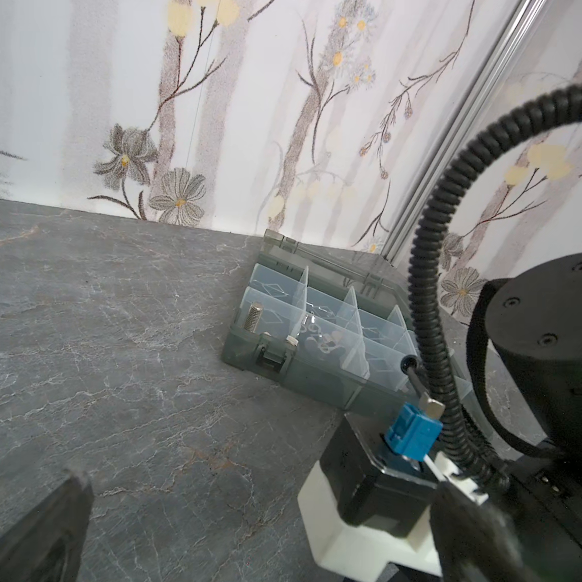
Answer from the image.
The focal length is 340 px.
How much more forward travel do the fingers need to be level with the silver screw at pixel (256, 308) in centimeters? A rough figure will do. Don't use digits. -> Twenty-six centimetres.
